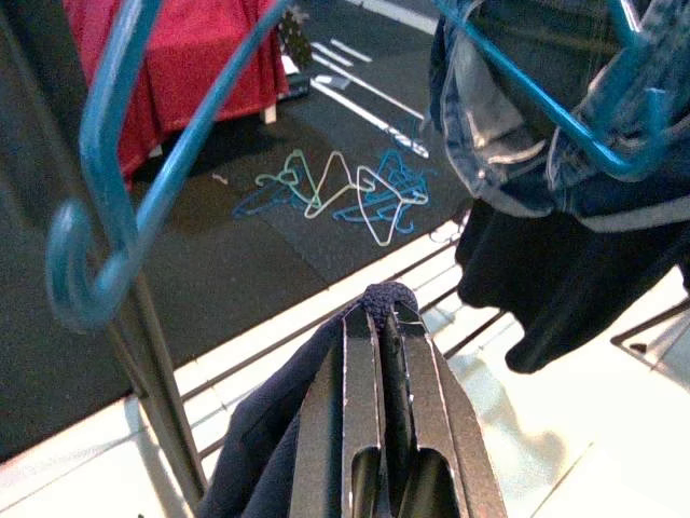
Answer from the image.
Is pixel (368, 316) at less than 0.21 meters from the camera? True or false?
True.

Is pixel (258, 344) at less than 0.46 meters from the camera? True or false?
False.

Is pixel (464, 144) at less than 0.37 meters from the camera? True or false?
False.

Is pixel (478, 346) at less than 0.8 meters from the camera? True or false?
False.

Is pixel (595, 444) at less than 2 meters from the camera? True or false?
True.

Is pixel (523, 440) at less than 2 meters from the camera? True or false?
True.

